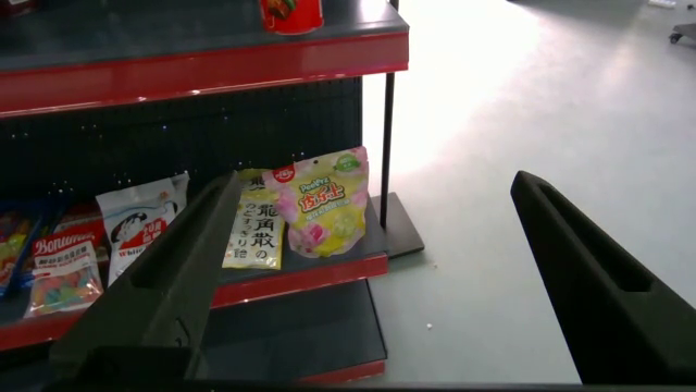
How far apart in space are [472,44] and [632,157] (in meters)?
1.218

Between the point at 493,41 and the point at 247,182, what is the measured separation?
229.1 cm

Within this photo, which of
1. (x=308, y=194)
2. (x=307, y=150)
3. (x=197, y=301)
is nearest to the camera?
(x=197, y=301)

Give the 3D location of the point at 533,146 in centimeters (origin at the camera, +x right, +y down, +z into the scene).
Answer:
(91.0, -26.0, 176.6)

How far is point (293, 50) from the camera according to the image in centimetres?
36.1

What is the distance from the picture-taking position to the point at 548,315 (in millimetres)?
1192

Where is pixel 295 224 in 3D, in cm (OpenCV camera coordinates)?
(-9.2, 4.5, 61.7)

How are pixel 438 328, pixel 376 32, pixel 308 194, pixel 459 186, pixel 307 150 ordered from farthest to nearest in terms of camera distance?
pixel 459 186
pixel 438 328
pixel 307 150
pixel 308 194
pixel 376 32

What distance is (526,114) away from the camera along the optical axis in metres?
1.920

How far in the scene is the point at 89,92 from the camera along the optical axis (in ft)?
1.112

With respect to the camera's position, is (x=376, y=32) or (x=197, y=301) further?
(x=376, y=32)

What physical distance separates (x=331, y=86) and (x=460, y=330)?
2.867ft

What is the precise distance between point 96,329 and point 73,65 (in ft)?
1.196

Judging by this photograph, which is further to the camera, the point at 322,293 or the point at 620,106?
the point at 620,106

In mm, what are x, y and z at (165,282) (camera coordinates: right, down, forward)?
(-41, 19, 81)

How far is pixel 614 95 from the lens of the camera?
204.6cm

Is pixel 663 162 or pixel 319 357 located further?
pixel 663 162

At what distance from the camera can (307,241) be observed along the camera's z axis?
25.27 inches

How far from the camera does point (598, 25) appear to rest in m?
2.635

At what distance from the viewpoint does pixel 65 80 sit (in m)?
0.331

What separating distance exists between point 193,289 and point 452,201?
1512 mm

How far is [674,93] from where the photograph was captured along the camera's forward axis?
2066 mm

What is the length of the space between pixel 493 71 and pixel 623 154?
851mm
